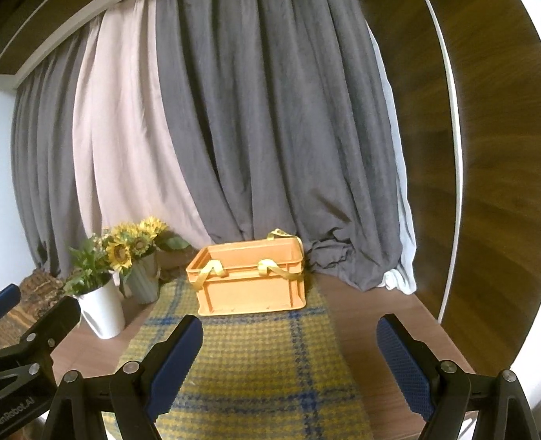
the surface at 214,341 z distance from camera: 50 centimeters
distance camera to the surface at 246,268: 56 centimeters
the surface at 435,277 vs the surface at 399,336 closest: the surface at 399,336
